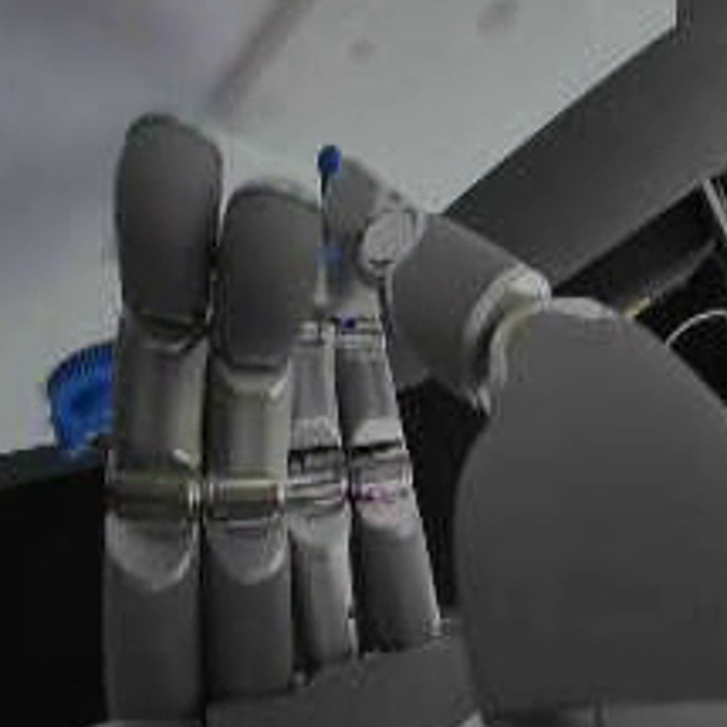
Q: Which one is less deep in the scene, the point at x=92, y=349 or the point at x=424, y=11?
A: point at x=424, y=11
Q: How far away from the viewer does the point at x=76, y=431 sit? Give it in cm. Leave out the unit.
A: 23.2
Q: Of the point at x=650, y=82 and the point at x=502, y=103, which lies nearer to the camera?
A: point at x=502, y=103
